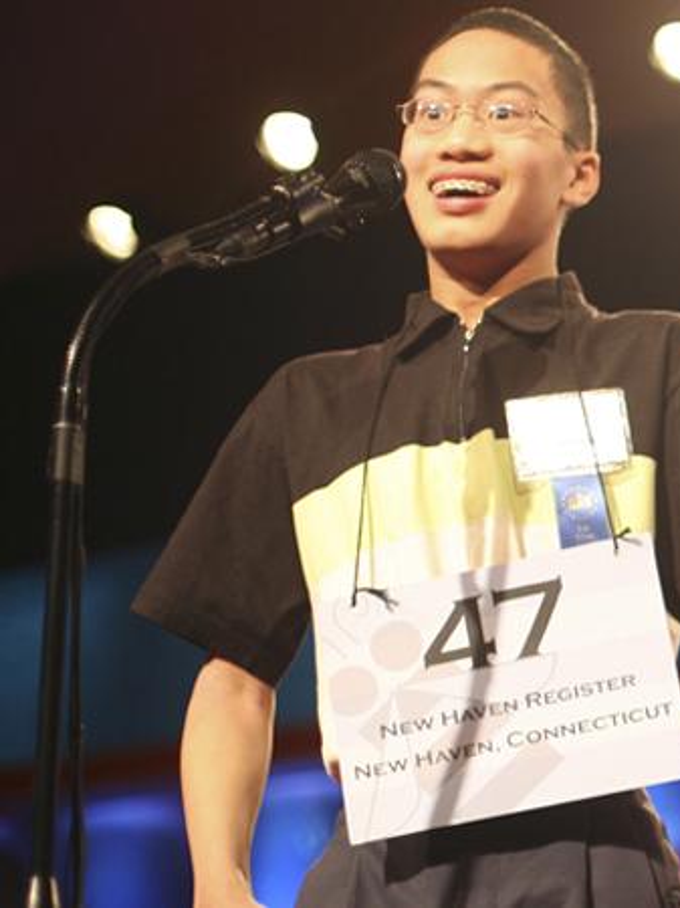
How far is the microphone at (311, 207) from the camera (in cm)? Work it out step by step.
Opposite edges: (193, 255), (403, 174)
Physical size across the line of sight ≈ 18.7 cm
Apparent size = √((403 - 193)² + (255 - 174)²) = 225 px
Focal length ≈ 3460 px
Depth = focal length × physical size / apparent size = 3460 × 18.7 / 225 = 287.6 cm
